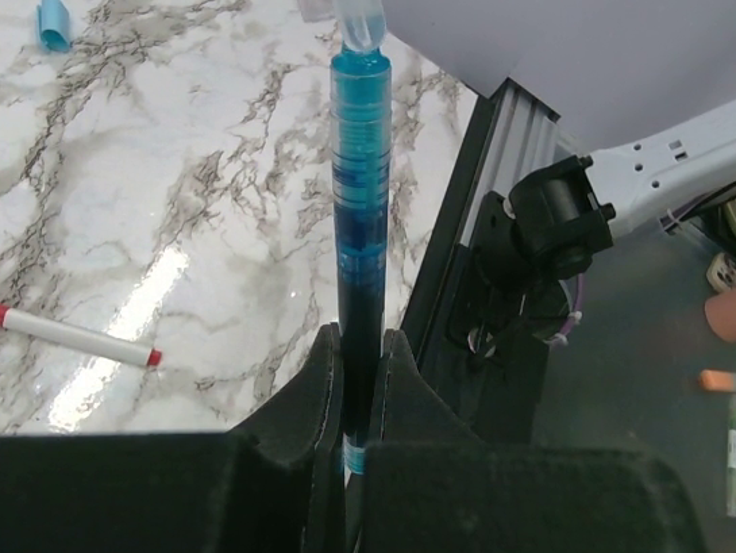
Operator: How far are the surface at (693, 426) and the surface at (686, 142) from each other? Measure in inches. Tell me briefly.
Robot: The distance from the surface at (693, 426) to the surface at (686, 142) is 14.0 in.
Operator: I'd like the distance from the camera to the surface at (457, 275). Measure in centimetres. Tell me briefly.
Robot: The distance from the camera to the surface at (457, 275) is 51.4 cm.
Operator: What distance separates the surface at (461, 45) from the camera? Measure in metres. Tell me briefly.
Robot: The surface at (461, 45) has a depth from the camera of 0.684 m.
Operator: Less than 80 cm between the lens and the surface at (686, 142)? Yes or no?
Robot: yes
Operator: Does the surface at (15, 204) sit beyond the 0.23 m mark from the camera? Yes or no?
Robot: yes
